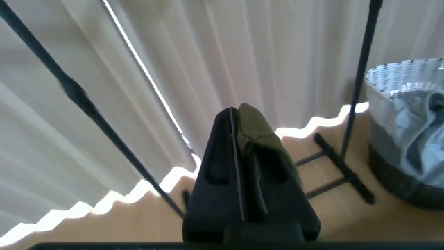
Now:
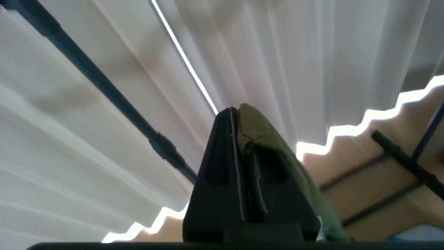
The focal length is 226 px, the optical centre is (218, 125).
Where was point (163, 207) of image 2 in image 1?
[111, 191]
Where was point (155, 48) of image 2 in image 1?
[94, 19]
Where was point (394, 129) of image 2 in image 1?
[335, 134]
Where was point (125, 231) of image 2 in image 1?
[69, 208]
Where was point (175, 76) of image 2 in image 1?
[116, 49]
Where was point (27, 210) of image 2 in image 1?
out of view
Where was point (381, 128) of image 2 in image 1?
[323, 133]
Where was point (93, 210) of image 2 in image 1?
[36, 180]
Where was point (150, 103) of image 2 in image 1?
[93, 72]
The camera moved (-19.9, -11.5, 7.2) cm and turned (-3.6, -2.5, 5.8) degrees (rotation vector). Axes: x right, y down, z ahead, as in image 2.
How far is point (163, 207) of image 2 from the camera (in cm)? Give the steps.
Same point in image 1: (111, 191)
Lens distortion: small
Without the rotation = (111, 191) rotated by (3.6, 2.5, -5.8) degrees = (131, 184)
Disparity in x = 131 − 163 = -32 px
Pixels from centre = 131 − 218 = -87 px
Depth = (focal length × move right − pixels from centre × move ahead) / disparity = (226 × (-19.9) − (-87) × 7.2) / (-32) = (-4497.4 − (-626.4)) / (-32) = -3871 / (-32) = 121.0 cm
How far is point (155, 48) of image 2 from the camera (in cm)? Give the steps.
Same point in image 1: (94, 19)
Lens distortion: small
Without the rotation = (94, 19) rotated by (3.6, 2.5, -5.8) degrees = (92, 17)
Disparity in x = 92 − 155 = -63 px
Pixels from centre = 92 − 218 = -126 px
Depth = (focal length × move right − pixels from centre × move ahead) / disparity = (226 × (-19.9) − (-126) × 7.2) / (-63) = (-4497.4 − (-907.2)) / (-63) = -3590.2 / (-63) = 57.0 cm
